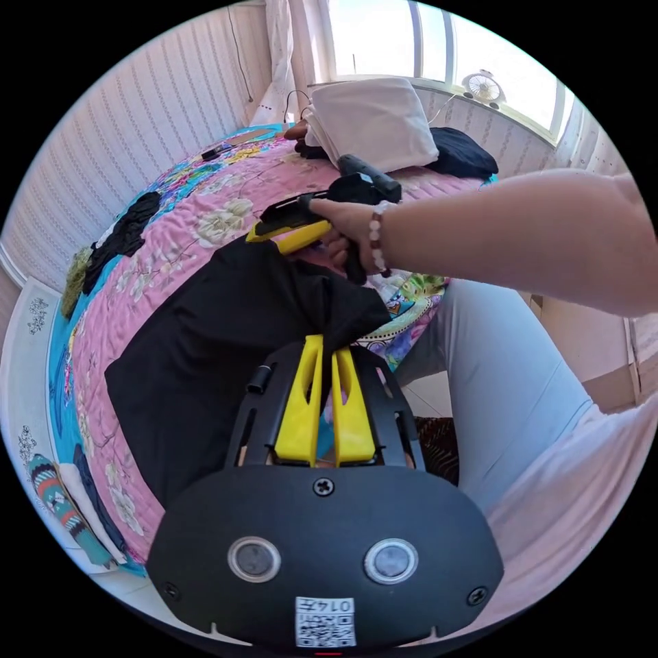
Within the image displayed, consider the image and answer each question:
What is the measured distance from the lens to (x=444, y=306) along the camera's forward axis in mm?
379

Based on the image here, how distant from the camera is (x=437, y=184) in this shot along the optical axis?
0.43m

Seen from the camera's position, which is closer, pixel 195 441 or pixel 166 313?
pixel 195 441

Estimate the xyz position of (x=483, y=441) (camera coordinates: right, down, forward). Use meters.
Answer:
(0.224, 0.154, 0.202)

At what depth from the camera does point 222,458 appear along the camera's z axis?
223 mm

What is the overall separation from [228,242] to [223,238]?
0.03 metres

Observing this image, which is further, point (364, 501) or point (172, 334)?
point (172, 334)

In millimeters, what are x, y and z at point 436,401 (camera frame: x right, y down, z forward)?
(477, 299, 763)

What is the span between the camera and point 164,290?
373 millimetres

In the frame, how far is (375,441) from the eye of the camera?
64 millimetres

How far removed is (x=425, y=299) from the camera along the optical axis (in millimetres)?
343

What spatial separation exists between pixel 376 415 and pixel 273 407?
0.04 meters

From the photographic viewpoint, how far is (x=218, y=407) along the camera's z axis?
0.825 ft

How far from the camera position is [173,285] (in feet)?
1.24

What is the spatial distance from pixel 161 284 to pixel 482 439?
75.7cm

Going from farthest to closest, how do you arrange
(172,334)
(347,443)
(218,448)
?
(172,334) > (218,448) > (347,443)

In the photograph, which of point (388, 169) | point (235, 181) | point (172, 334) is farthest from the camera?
point (235, 181)

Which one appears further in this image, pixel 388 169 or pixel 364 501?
pixel 388 169

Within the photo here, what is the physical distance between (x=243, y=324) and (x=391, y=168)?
1.866 feet

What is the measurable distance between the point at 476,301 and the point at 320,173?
576mm

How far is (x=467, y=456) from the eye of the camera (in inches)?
8.77

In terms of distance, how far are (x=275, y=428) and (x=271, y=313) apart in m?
0.25

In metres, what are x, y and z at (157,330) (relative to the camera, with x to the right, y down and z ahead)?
(-0.371, -0.011, 0.312)
